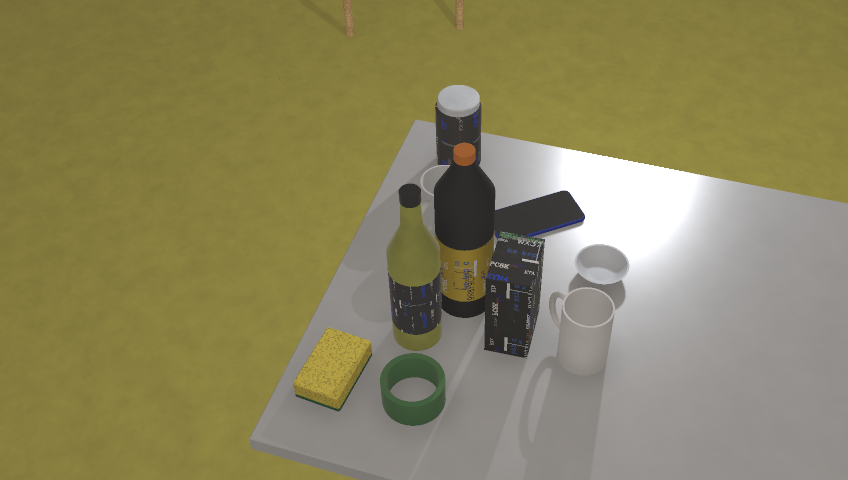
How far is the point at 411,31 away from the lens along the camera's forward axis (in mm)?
3541

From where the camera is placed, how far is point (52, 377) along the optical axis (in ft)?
8.451

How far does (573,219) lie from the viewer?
1727mm

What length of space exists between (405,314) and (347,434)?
191mm

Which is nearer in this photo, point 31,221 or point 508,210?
point 508,210

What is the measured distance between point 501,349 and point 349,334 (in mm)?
230

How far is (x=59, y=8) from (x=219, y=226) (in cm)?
133.6

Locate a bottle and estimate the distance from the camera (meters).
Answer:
(414, 276), 1.433 meters

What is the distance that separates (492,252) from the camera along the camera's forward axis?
5.024 feet

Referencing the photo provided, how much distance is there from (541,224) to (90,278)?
155.3 centimetres

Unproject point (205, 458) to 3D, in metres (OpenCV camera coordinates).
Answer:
(-0.512, 0.512, 2.402)

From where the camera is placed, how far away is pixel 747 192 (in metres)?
1.770

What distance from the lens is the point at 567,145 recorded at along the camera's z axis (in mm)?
3114

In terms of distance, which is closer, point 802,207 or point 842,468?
point 842,468

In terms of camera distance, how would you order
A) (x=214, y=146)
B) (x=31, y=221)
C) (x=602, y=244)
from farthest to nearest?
(x=214, y=146) → (x=31, y=221) → (x=602, y=244)

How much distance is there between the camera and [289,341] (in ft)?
8.633

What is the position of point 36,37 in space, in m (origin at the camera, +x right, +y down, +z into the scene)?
(-1.355, -0.708, 3.584)

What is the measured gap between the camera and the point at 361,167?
3.074 meters

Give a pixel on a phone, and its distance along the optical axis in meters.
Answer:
(539, 215), 1.736 meters
